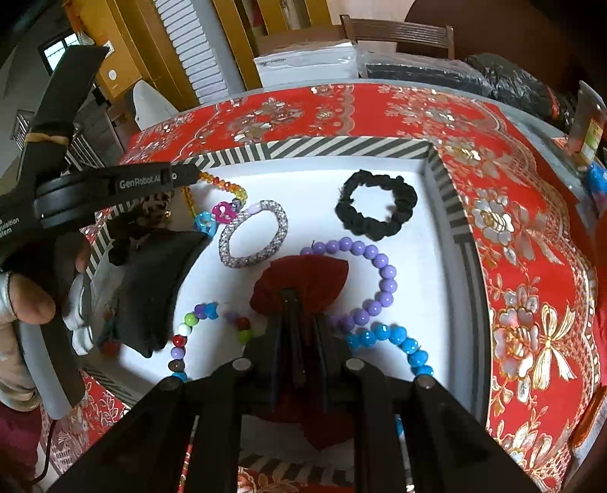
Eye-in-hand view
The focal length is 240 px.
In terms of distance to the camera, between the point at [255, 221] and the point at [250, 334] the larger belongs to the point at [255, 221].
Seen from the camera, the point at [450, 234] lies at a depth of 13 centimeters.
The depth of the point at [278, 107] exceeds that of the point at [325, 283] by 21 centimeters.
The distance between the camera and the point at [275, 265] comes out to 14 centimeters.
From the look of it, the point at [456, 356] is 10 centimeters from the camera.
